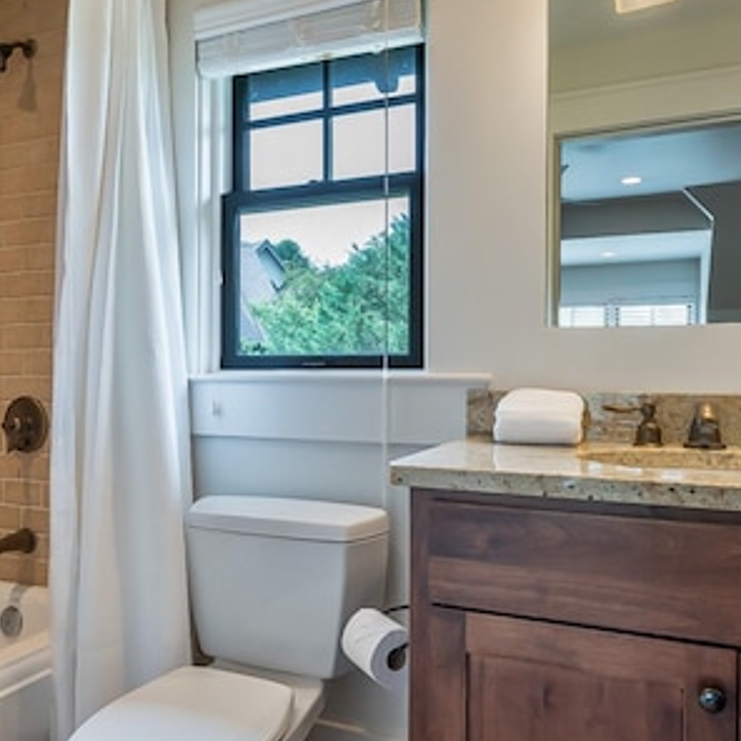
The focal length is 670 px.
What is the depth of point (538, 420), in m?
1.31
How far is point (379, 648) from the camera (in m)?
1.25
